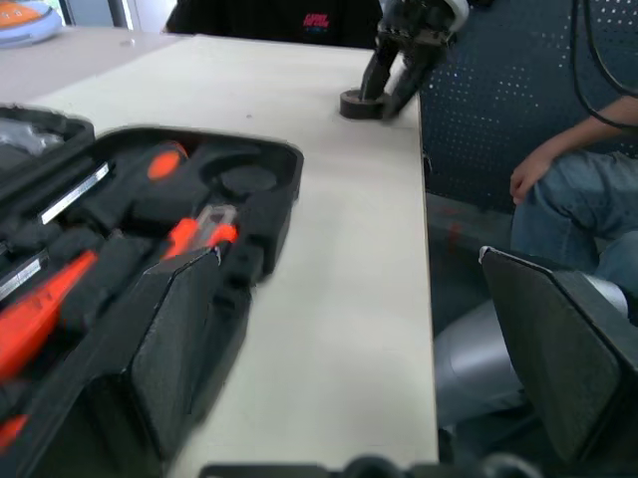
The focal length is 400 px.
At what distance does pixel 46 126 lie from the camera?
0.26 m

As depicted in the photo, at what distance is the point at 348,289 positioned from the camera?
181 millimetres

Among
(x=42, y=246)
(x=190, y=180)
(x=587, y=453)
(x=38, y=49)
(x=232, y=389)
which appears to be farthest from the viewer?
(x=38, y=49)

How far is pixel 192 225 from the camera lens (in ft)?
0.61

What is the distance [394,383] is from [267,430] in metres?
0.05

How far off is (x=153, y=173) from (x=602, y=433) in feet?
0.74

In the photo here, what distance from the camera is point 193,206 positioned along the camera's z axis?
202 mm

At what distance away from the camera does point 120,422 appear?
0.06m

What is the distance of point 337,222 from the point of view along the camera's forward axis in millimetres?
226

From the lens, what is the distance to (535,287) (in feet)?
0.26

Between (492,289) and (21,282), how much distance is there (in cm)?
16.8

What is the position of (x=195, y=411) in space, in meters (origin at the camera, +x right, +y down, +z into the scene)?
(-0.038, 0.053, 0.121)

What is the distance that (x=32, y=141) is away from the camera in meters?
0.24

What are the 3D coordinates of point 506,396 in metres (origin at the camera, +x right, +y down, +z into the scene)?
(0.165, 0.138, 0.344)

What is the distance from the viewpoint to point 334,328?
0.16 m

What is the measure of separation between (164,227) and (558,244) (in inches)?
35.02

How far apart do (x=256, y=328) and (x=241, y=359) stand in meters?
0.02

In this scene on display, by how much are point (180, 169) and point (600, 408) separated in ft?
0.72

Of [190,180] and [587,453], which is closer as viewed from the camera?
[587,453]

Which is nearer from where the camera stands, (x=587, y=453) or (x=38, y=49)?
(x=587, y=453)

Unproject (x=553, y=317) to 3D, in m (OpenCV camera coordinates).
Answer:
(0.044, 0.014, 0.072)

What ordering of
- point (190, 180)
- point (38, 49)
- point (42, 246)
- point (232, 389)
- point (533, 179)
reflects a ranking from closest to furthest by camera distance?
point (232, 389)
point (42, 246)
point (190, 180)
point (38, 49)
point (533, 179)

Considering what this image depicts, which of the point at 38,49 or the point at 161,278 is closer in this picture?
the point at 161,278
